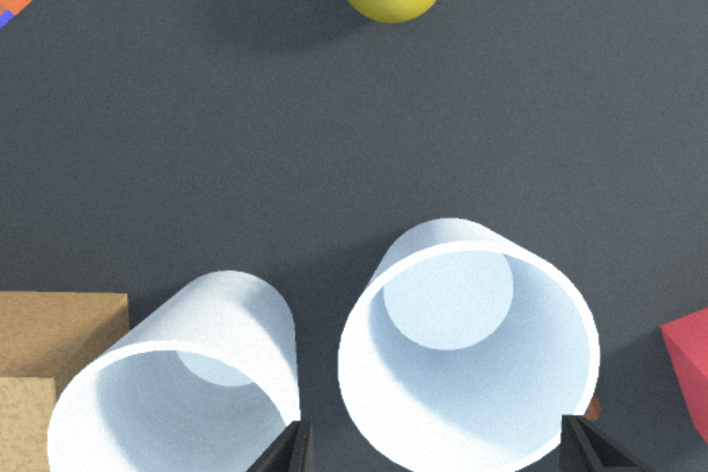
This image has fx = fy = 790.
Q: What is the projected distance from the fingertips to the cup at (182, 392) along the approach direction? (Unit: centimeters) Round it. Write numbers in words.
A: Sixteen centimetres
Q: Tool tip moves 30 centimetres along its heading. Still short of the spot at pixel (81, 272) afterwards? (Y/N)
A: N
Q: How far forward until the jaws are level with the cup at (466, 353)? (Unit: centimeters) Round it. Write numbers in words.
A: Eighteen centimetres
Q: to reach the cup at (182, 392) do the jaws go right? (Y/N)
A: N
Q: left/right distance from the fingertips to the cup at (466, 353)
(Unit: centimeters) Round it. Write numbers in words.
A: Right by three centimetres
Q: Checking alignment with the spot at pixel (202, 92): does the arm go left or right?
A: Left
Q: In the picture from the camera on the wrist, what's the up/down difference between the spot at pixel (202, 92) and the gripper's direction line? (Unit: centimeters) Round it. Write numbers in words.
A: Up by five centimetres
